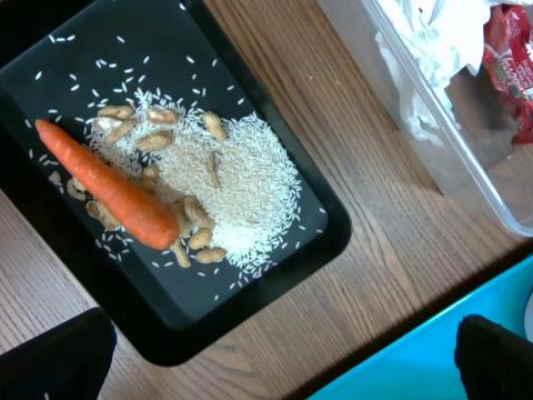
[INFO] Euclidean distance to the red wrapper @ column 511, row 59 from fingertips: 0.261 meters
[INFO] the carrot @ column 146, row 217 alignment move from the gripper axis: left by 0.103 meters, then down by 0.054 meters
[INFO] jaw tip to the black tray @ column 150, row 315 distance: 0.244 meters
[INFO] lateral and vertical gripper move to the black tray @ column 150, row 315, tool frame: left by 0.115 meters, then down by 0.147 meters
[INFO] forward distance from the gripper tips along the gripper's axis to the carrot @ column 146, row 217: 0.159 meters
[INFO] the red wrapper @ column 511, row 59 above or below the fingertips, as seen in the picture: above
